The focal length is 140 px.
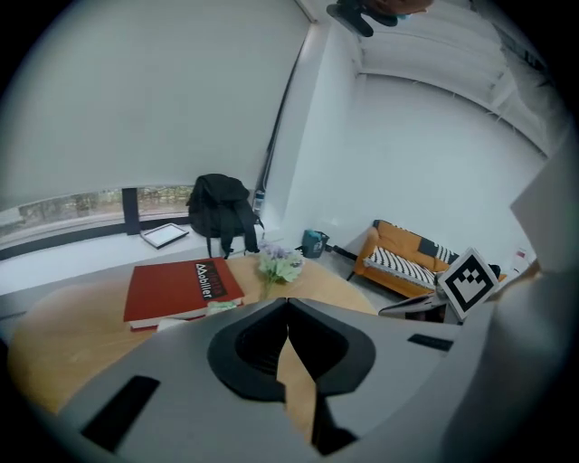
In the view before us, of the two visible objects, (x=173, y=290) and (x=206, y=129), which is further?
(x=206, y=129)

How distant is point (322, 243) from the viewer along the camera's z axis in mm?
1521

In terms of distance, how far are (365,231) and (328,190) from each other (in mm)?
726

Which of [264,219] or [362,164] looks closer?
[264,219]

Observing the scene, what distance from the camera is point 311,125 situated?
862 millimetres

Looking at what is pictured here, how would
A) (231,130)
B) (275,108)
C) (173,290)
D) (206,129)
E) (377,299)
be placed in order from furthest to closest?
(377,299), (275,108), (231,130), (206,129), (173,290)

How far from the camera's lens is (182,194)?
0.69 m

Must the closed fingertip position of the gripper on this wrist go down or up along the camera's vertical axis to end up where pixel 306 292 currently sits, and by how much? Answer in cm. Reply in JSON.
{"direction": "down", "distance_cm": 12.1}

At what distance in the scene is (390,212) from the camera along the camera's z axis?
1.39 metres

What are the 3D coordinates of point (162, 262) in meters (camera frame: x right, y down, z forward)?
(-0.492, 0.116, 0.436)

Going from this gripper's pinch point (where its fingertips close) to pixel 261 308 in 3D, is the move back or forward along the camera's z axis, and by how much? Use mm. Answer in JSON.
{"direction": "back", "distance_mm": 24}

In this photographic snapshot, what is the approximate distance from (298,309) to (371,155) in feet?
6.52

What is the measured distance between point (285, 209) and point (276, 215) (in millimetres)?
102

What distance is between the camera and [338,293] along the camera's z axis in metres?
0.41

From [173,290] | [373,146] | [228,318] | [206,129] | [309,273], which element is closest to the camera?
[228,318]

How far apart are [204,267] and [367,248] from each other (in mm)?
1205

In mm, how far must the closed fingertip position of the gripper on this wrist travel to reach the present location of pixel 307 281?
350

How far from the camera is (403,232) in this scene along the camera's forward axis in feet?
4.08

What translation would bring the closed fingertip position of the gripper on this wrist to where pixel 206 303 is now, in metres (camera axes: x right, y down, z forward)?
(-0.162, 0.085, 0.123)

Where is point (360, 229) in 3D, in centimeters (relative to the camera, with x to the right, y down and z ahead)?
(100.5, -6.4, 164.7)

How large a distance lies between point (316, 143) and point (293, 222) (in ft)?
2.39

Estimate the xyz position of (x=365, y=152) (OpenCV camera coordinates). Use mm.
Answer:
(1037, -1039, 1417)

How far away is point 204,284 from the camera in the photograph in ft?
0.90

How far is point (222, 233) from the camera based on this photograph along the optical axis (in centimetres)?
64.8

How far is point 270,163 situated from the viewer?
1040 mm

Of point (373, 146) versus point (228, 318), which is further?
point (373, 146)

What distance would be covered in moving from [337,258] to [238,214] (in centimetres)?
146.0
